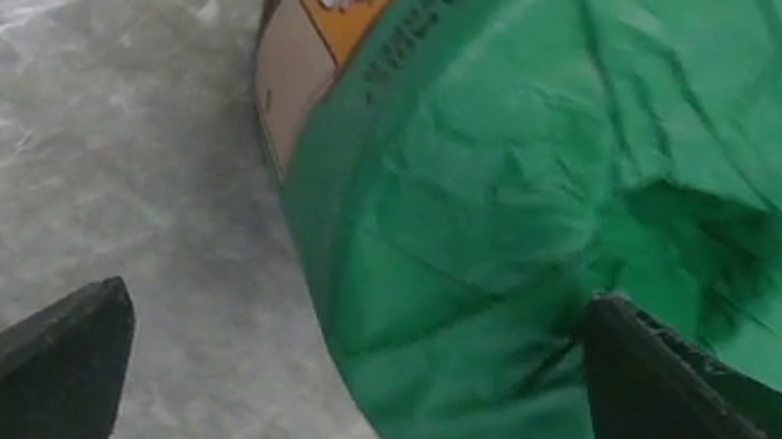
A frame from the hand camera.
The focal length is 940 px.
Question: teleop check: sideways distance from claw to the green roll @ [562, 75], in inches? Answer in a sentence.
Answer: Taken left-right from the claw, the green roll @ [562, 75] is located 1.2 in to the right.

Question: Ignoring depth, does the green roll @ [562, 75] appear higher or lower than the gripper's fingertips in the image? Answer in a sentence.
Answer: In the image, the green roll @ [562, 75] appears higher than the gripper's fingertips.

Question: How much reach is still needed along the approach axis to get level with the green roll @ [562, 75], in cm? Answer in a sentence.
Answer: Along where the gripper points, the separation between its tips and the green roll @ [562, 75] is 1.4 cm.

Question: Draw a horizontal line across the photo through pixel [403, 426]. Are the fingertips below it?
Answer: No.

